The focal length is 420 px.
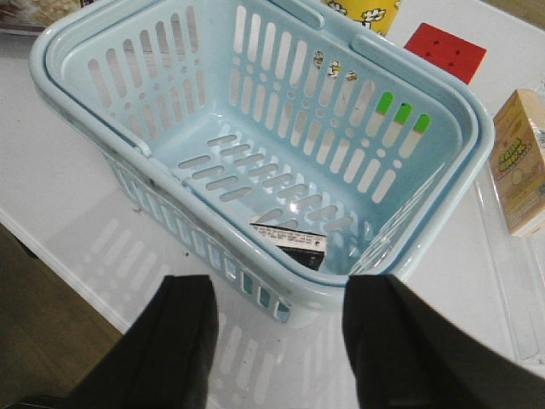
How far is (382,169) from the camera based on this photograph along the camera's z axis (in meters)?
0.423

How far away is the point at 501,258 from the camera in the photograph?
47.1 cm

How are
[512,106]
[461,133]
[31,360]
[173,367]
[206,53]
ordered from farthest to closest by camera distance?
[31,360] → [512,106] → [206,53] → [461,133] → [173,367]

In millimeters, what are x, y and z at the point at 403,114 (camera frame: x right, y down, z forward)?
(118, -71, 374)

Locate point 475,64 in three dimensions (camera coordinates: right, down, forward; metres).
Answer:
(0.247, -0.156, 0.507)

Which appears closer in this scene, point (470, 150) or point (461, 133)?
point (470, 150)

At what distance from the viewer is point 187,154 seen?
49.5 centimetres

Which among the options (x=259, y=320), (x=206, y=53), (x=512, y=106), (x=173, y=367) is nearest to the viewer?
(x=173, y=367)

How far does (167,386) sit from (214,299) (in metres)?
0.037

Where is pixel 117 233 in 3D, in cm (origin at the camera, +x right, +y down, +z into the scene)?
(-15.9, 4.0, 43.9)

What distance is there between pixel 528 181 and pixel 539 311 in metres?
0.137

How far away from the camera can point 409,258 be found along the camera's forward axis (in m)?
0.246

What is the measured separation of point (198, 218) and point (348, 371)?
233mm

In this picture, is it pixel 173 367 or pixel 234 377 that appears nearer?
pixel 173 367

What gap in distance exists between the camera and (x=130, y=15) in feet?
1.185

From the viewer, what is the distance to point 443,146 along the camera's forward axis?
350 mm

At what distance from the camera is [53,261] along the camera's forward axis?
419 millimetres

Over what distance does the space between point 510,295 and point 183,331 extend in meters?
0.459

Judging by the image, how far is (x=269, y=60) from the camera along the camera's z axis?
0.446 m

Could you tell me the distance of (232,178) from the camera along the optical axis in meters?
0.484

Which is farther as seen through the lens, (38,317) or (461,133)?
(38,317)

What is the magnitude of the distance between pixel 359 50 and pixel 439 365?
0.332m

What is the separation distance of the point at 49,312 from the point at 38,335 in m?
0.062
